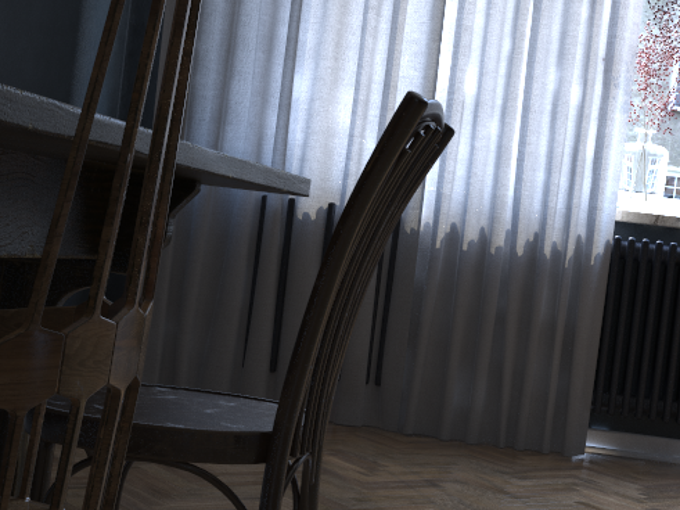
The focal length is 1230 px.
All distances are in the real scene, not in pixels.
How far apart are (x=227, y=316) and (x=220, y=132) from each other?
0.63 m

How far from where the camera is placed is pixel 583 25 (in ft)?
13.1

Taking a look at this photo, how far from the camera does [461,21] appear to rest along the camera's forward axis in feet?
13.3

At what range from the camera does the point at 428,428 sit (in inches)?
162

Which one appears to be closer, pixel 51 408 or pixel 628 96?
pixel 51 408

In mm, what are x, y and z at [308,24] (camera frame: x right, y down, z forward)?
(-105, -785, 4232)

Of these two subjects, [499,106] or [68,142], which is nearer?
[68,142]

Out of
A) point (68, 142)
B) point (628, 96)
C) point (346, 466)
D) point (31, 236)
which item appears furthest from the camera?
point (628, 96)

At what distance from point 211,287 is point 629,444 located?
1534 millimetres

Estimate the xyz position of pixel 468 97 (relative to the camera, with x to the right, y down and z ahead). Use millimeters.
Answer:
(430, -525, 4089)

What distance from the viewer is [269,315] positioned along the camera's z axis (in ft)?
13.8

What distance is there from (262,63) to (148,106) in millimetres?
511

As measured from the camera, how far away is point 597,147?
3.96 metres

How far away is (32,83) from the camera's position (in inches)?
151

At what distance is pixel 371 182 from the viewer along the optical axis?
4.57 ft

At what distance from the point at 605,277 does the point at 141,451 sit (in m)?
2.82

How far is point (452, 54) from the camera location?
405 centimetres

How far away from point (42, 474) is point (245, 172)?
46 cm

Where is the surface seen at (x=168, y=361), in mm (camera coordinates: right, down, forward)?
(-587, 366, 4320)

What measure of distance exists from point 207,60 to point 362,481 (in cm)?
172

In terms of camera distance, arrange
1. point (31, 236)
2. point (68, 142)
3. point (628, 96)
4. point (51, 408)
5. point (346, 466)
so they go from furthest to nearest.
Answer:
1. point (628, 96)
2. point (346, 466)
3. point (31, 236)
4. point (51, 408)
5. point (68, 142)

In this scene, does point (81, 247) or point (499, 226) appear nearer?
point (81, 247)

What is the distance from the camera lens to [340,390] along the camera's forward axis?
4.16m
